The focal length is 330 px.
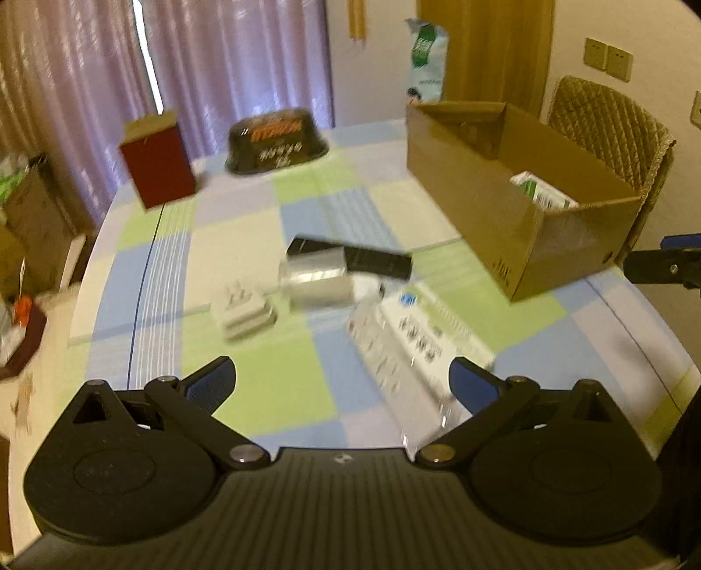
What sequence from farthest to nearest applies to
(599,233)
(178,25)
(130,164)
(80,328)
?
(178,25)
(130,164)
(80,328)
(599,233)

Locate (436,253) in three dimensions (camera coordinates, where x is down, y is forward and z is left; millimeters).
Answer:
(-34, 412, -120)

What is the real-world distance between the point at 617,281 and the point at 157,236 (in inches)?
28.27

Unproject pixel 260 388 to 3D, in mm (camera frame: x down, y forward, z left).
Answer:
(104, 294, 79)

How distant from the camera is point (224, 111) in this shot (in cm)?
131.9

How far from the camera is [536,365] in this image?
28.7 centimetres

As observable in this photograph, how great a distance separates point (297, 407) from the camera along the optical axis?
0.279m

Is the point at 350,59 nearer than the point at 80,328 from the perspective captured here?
No

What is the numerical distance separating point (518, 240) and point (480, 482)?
31.1 cm

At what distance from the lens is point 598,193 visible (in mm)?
356

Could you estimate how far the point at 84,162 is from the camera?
114.3 cm

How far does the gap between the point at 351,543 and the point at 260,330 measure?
0.317 m

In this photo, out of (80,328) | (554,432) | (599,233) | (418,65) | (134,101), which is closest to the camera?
(554,432)

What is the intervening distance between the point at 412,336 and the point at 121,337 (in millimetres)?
345

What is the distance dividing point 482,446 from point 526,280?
1.014 ft

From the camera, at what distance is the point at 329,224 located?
46.2 centimetres

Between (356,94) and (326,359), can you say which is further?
(356,94)

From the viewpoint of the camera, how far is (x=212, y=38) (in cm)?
105.8

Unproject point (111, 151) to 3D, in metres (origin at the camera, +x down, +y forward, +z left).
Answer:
(-0.611, 1.177, 1.101)

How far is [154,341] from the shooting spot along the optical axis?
334 millimetres

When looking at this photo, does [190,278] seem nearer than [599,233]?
No

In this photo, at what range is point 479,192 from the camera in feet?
1.161

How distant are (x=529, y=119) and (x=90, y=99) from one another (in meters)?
1.648
